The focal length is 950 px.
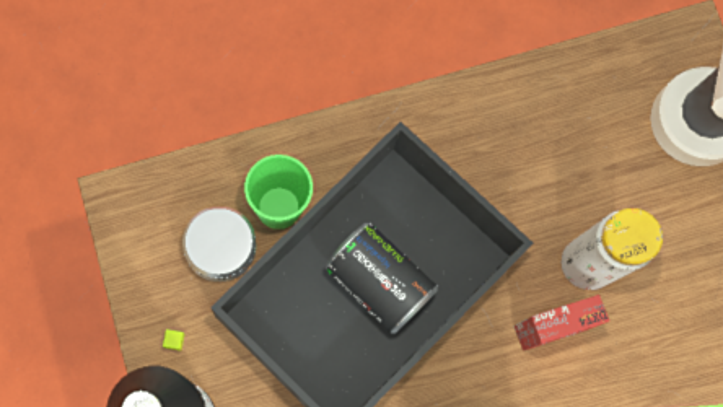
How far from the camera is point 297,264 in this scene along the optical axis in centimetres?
112.1

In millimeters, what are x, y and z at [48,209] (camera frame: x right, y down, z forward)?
(-601, 8, 1783)

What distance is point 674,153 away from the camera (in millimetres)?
1180

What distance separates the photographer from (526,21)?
1.954 metres

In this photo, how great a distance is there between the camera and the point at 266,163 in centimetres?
106.7

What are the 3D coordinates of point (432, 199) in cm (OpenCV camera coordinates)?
(8.2, -0.4, 115.4)

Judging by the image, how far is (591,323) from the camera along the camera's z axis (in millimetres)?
1049

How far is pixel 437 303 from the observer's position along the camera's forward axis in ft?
3.683

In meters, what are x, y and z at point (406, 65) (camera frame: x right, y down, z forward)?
(0.084, -0.266, 1.913)

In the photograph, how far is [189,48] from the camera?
74.33 inches

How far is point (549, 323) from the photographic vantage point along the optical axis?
104.6 cm

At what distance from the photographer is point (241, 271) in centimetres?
109.1
